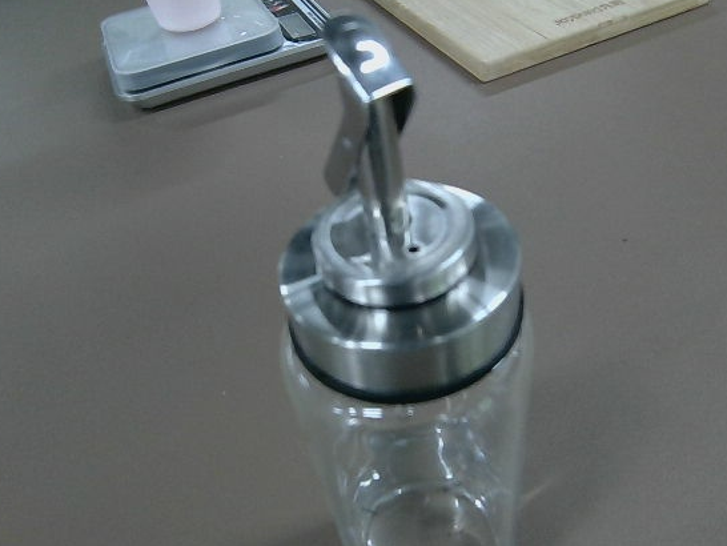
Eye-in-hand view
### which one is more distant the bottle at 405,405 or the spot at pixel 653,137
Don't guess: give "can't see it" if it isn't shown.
the spot at pixel 653,137

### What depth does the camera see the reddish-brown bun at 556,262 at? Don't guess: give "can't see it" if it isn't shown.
can't see it

